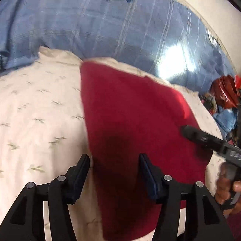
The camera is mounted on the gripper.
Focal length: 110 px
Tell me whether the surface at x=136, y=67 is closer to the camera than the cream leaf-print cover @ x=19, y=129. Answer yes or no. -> no
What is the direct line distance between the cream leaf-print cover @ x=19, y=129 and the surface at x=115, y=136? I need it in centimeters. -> About 14.3 cm apart.
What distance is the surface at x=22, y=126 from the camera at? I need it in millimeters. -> Roughly 124 mm from the viewpoint.
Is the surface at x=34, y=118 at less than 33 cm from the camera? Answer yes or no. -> yes
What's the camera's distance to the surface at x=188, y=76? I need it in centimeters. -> It's 44.2 cm away.
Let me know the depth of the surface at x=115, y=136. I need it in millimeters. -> Roughly 127 mm from the viewpoint.
